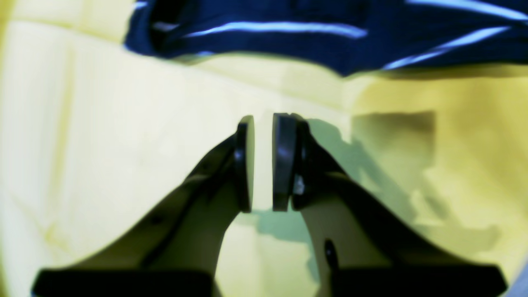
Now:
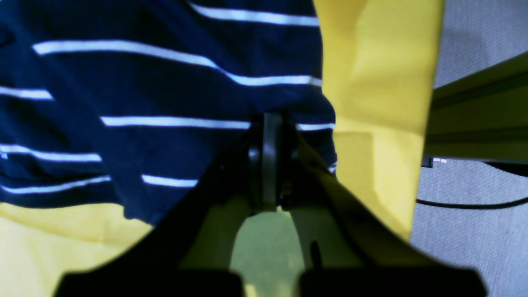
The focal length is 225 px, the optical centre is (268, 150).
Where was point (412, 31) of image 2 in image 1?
out of view
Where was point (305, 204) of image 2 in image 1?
on the gripper
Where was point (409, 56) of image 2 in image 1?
out of view
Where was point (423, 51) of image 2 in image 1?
out of view
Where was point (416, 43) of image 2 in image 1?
out of view
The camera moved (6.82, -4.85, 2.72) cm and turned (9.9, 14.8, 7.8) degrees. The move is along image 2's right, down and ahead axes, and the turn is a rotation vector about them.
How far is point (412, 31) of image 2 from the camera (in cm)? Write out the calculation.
Same point in image 1: out of view, so can't triangulate
Depth ≈ 11.5 cm
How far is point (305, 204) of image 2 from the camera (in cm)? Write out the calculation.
Same point in image 1: it moves with the camera, so can't triangulate
Depth ≈ 8.5 cm
